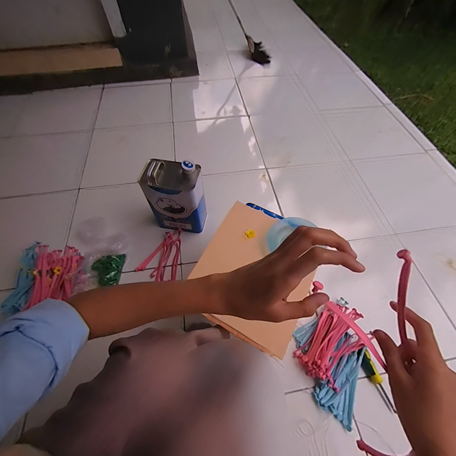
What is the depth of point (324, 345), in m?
0.59
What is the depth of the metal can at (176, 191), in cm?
72.5
